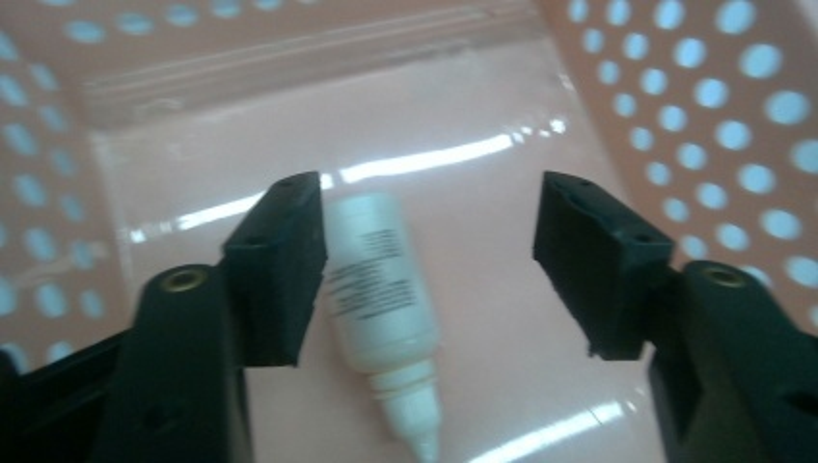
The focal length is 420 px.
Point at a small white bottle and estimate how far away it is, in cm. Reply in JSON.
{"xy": [381, 298], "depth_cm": 13.5}
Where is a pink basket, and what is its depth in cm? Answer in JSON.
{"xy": [676, 116], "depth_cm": 14.4}
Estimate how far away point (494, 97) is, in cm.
17.9
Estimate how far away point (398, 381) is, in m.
0.135
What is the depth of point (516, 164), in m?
0.173
